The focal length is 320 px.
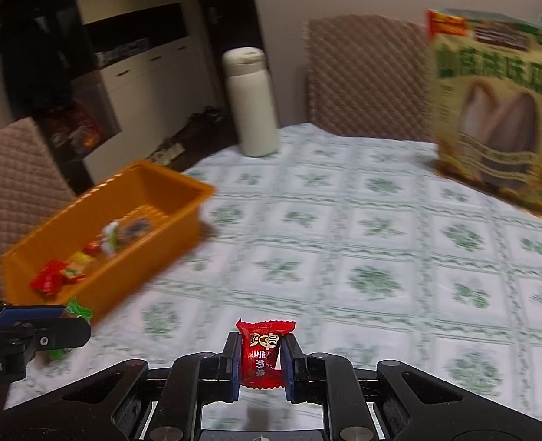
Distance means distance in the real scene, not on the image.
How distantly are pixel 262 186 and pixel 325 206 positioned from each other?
10.5cm

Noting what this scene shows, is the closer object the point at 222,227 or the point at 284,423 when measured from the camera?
the point at 284,423

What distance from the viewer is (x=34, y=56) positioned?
1437 millimetres

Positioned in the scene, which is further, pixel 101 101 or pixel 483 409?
pixel 101 101

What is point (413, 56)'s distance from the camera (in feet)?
2.914

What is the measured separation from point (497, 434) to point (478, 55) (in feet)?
1.303

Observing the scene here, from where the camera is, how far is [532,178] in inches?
12.59

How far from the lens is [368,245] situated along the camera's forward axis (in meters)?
0.344

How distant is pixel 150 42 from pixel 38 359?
2.736m

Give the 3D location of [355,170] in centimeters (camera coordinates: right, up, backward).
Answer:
(12.4, 7.5, -46.7)

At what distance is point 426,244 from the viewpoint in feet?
1.082

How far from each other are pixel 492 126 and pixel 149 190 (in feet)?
1.605

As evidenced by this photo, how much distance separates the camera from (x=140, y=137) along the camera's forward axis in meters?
2.243

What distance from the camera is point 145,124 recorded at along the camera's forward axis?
228.3 centimetres

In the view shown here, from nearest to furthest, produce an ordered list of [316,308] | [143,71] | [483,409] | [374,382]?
[483,409]
[374,382]
[316,308]
[143,71]

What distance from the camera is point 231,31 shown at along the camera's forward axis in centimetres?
267.8

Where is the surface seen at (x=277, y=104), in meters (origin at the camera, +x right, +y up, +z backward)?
(0.030, 0.528, -1.411)
